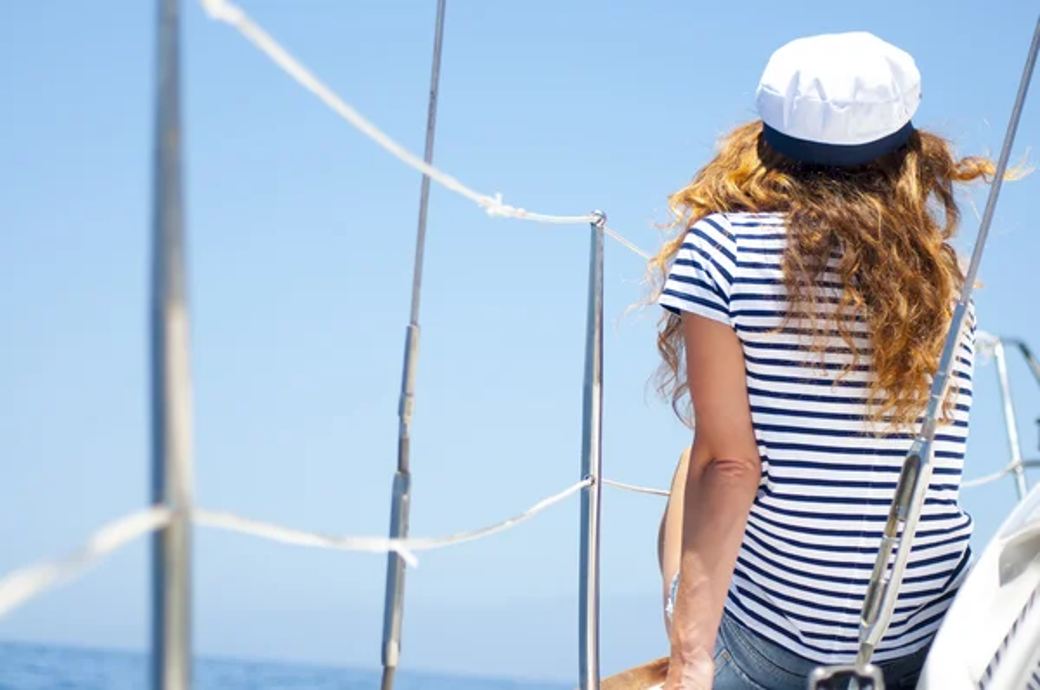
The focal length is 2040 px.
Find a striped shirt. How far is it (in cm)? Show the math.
Position in the image: (819, 456)
Opposite edges: (732, 214), (891, 657)
Apparent span = sqrt((891 - 732)^2 + (657 - 214)^2) = 471 px
Physical span ≈ 67.7 cm
Depth = focal length * physical span / apparent span = 2040 * 67.7 / 471 = 293.2 cm
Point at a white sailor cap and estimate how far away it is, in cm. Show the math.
Position in the image: (838, 99)
Opposite edges: (758, 108), (919, 89)
Apparent span = sqrt((919 - 758)^2 + (108 - 89)^2) = 162 px
Physical span ≈ 23.4 cm
Depth = focal length * physical span / apparent span = 2040 * 23.4 / 162 = 294.7 cm
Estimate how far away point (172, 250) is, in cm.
185.5
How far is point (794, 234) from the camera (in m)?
2.908
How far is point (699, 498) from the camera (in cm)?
292.3
